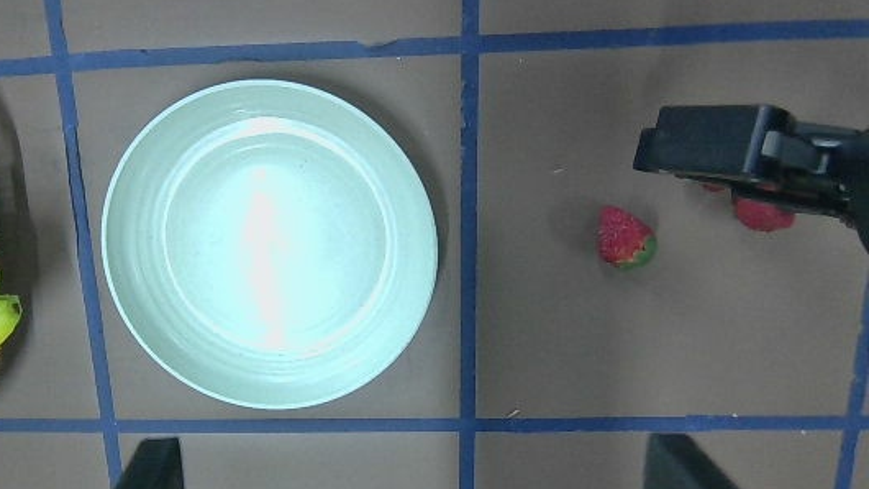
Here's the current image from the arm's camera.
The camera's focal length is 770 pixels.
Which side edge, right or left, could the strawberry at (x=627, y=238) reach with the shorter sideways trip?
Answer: right
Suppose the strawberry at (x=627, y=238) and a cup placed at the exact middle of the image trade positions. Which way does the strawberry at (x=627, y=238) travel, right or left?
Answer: left
